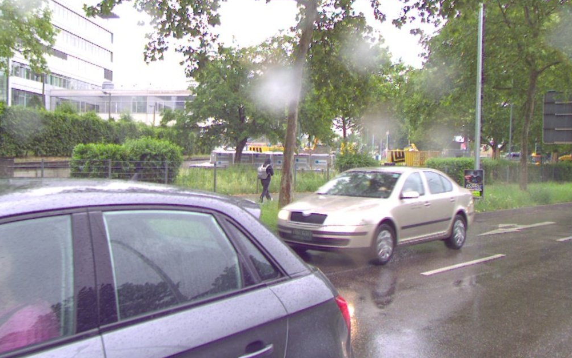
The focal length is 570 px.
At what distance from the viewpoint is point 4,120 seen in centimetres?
1868

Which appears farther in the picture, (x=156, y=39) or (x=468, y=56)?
(x=468, y=56)

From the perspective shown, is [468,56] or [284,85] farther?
[468,56]

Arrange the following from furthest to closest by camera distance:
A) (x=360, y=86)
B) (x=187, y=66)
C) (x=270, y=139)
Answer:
1. (x=270, y=139)
2. (x=360, y=86)
3. (x=187, y=66)

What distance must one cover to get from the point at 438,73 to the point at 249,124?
11.2 meters

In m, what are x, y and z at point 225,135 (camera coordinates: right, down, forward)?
(-3.57, -2.46, 33.00)

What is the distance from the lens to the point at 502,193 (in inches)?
844

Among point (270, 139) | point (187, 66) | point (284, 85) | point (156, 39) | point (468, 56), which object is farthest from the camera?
point (270, 139)

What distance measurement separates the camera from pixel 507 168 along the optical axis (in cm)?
4595

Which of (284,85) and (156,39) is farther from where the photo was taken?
(284,85)

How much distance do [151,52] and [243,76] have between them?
19.4m

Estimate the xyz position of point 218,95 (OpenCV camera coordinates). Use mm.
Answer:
(-4067, -4782, 33674)

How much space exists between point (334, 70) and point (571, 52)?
55.8ft

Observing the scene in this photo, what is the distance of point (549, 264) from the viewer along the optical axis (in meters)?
9.44

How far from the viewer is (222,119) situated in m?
32.8

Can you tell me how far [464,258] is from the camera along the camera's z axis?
9.70 metres

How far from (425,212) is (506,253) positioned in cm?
165

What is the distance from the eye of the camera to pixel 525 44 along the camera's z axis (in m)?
25.8

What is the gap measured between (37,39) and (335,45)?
19090 mm

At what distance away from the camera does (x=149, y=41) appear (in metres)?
13.3

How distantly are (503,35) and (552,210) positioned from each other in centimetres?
686

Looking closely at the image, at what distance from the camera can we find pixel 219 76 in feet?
110

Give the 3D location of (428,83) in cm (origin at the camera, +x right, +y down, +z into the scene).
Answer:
(687, -457, 2976)
